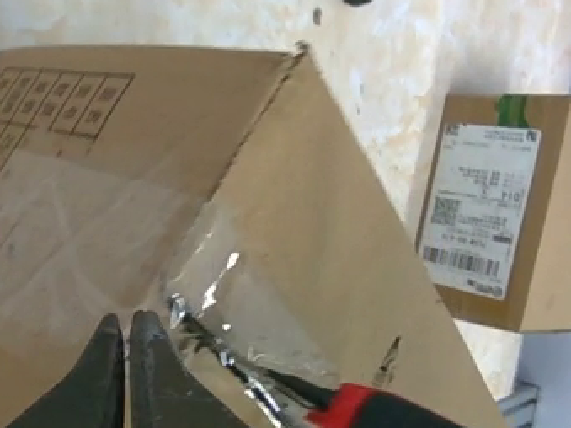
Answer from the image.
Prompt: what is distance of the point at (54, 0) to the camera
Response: The distance from the camera to the point at (54, 0) is 332 mm.

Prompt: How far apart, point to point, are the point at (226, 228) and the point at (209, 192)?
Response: The vector from the point at (226, 228) to the point at (209, 192) has a length of 10 mm.

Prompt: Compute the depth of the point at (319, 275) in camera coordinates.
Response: Looking through the camera, the point at (319, 275) is about 212 mm away.

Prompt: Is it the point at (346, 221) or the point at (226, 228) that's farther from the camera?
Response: When the point at (346, 221) and the point at (226, 228) are compared by camera distance, the farther is the point at (346, 221).

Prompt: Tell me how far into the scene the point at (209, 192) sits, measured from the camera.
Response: The camera sees the point at (209, 192) at a depth of 173 mm.

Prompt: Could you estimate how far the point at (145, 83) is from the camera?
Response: Measured from the camera, the point at (145, 83) is 210 mm away.

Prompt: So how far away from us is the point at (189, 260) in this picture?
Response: The point at (189, 260) sits 168 mm from the camera.

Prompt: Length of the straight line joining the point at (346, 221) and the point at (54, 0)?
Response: A straight line from the point at (346, 221) to the point at (54, 0) would be 198 mm long.

